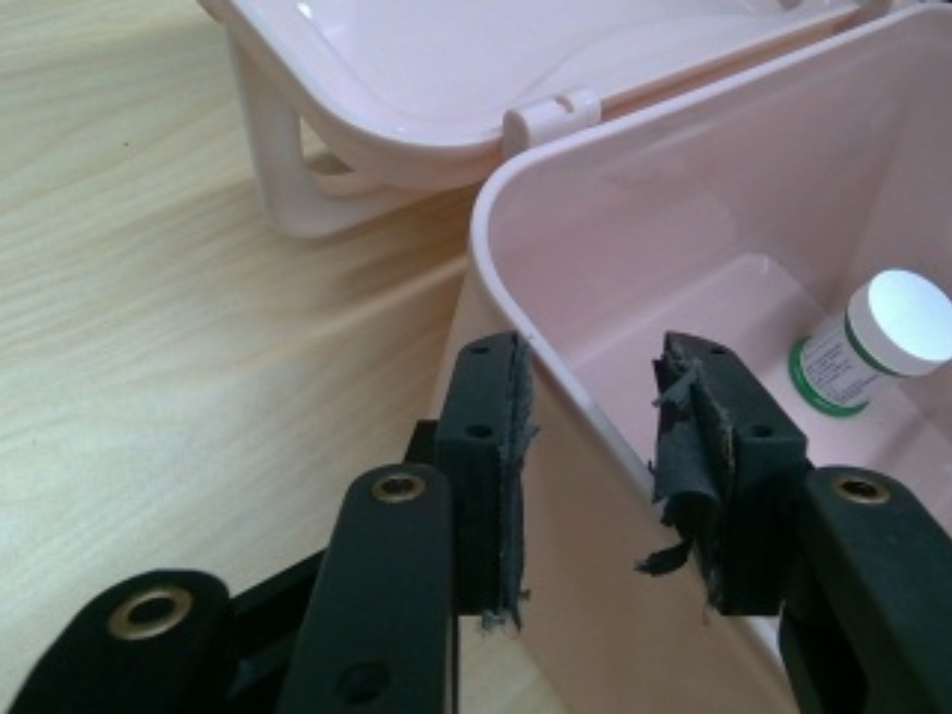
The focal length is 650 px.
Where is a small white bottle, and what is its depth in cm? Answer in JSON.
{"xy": [893, 334], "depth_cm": 23.3}
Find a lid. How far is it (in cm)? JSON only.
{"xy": [406, 72], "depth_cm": 18.1}
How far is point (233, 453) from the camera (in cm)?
20.5
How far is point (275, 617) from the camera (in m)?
0.064
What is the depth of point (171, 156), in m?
0.251
